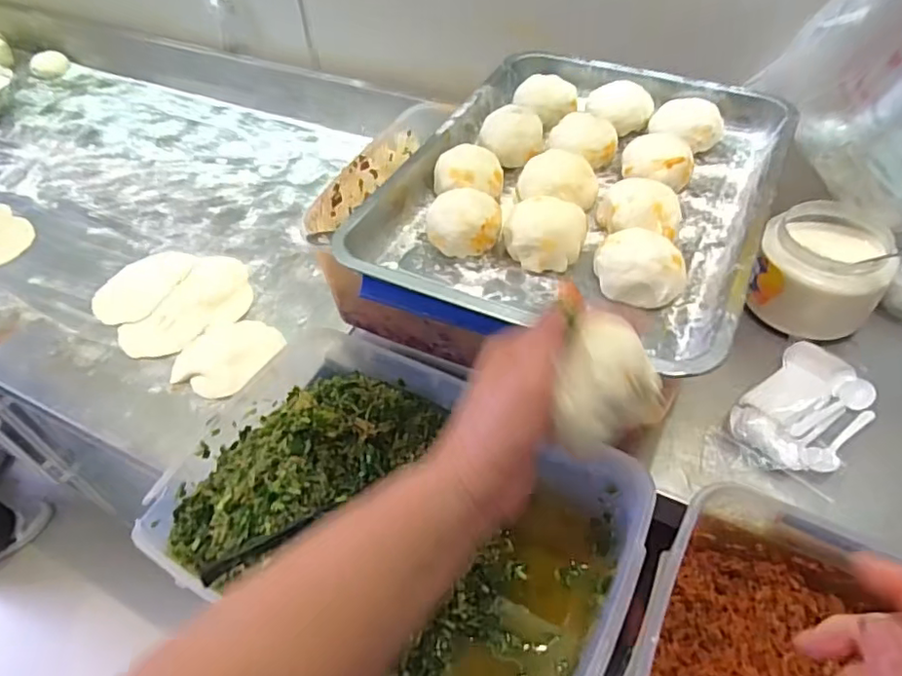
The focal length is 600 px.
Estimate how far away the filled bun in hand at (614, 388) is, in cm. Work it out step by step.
Endpoints: (591, 307), (591, 451)
Physical span ≈ 7.3 cm
Span in the image = 451 − 307 = 144 px
Depth = focal length × physical span / span in the image = 600 × 7.3 / 144 = 30.4 cm
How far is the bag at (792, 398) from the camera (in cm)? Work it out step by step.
Endpoints: (837, 355), (757, 466)
Physical span ≈ 14.7 cm
Span in the image = √((837 − 757)² + (466 − 355)²) = 137 px
Depth = focal length × physical span / span in the image = 600 × 14.7 / 137 = 64.4 cm
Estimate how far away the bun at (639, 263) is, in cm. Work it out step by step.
Endpoints: (593, 268), (686, 268)
Physical span ≈ 7.9 cm
Span in the image = 686 − 593 = 93 px
Depth = focal length × physical span / span in the image = 600 × 7.9 / 93 = 51.0 cm
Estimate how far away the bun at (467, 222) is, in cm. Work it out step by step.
Endpoints: (424, 222), (501, 222)
Physical span ≈ 7.2 cm
Span in the image = 501 − 424 = 77 px
Depth = focal length × physical span / span in the image = 600 × 7.2 / 77 = 56.1 cm
